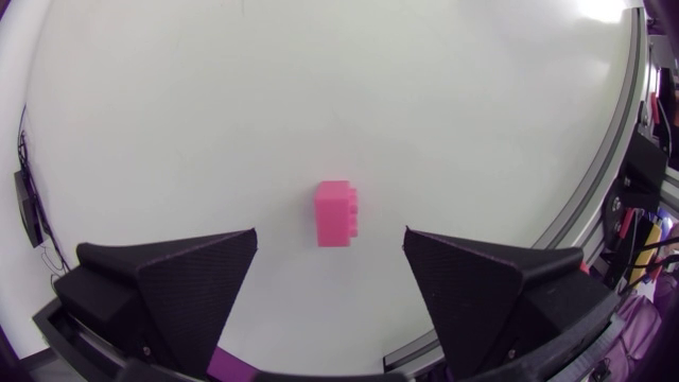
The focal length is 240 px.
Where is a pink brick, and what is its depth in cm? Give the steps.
Location: (336, 212)
Endpoints: (314, 213), (357, 213)
Apparent size = 357 - 314 = 43 px
Real size ≈ 2.5 cm
Distance = focal length × real size / apparent size = 240 × 2.5 / 43 = 14.0 cm
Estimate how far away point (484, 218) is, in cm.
15.8
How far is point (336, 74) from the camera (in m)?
0.141
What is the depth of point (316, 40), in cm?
13.6
